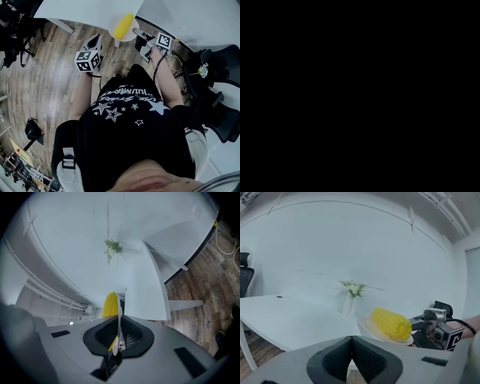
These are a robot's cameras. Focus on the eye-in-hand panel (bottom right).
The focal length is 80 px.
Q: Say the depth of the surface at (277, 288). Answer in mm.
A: 675 mm.
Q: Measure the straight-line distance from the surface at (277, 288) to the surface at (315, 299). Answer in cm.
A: 55 cm.
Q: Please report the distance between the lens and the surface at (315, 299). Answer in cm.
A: 76 cm.
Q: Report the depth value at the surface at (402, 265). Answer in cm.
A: 95 cm.
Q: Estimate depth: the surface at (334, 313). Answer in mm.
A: 662 mm.
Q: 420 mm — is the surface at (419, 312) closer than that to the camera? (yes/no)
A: No.
